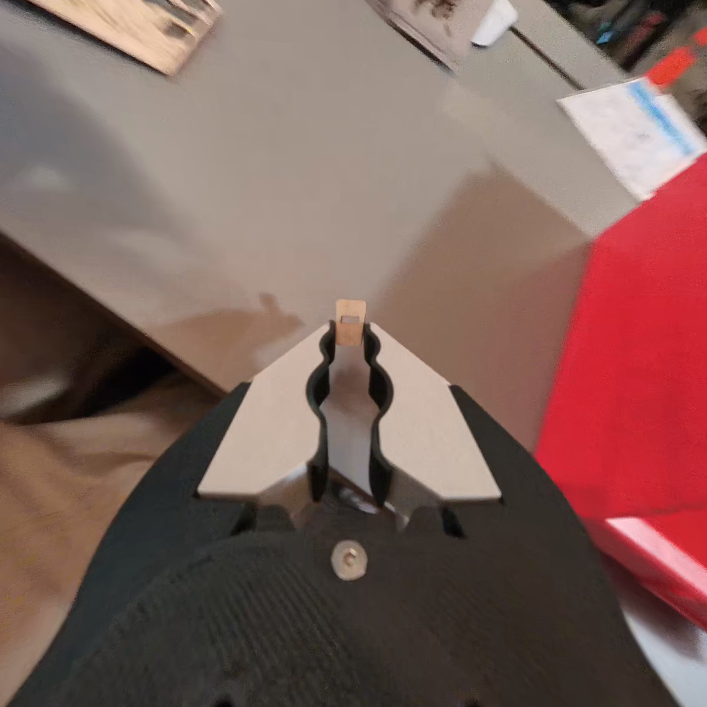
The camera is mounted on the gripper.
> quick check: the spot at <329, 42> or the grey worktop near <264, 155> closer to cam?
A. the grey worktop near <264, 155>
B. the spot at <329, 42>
A
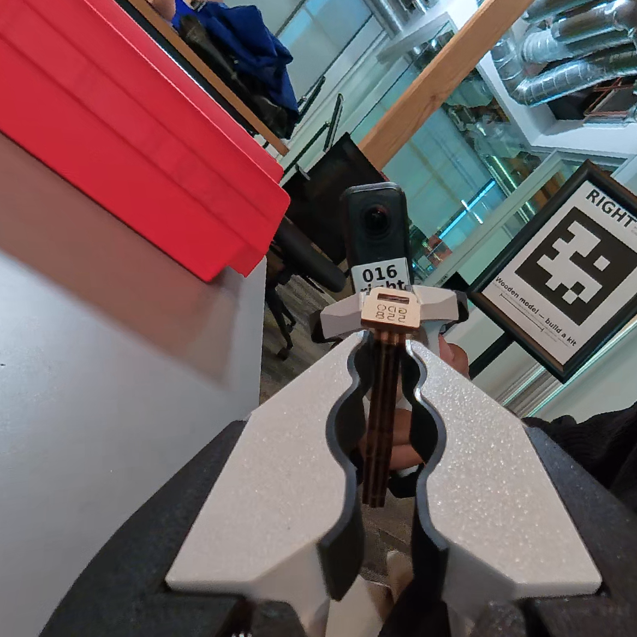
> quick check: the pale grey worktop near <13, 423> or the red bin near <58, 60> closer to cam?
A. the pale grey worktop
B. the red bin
A
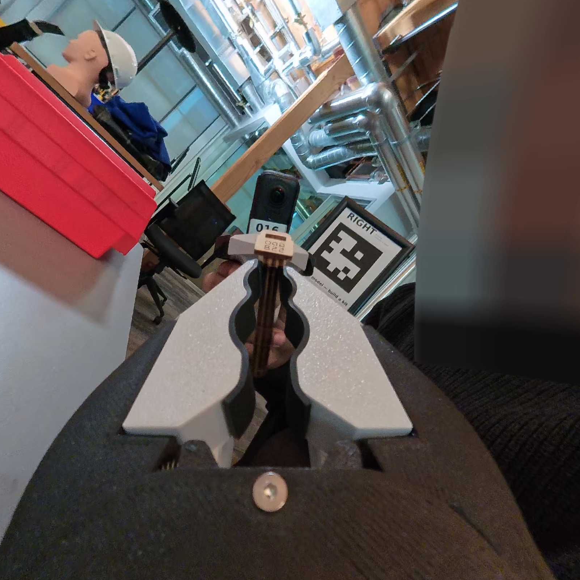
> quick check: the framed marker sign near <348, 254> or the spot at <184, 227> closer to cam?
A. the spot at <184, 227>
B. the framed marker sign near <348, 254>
B
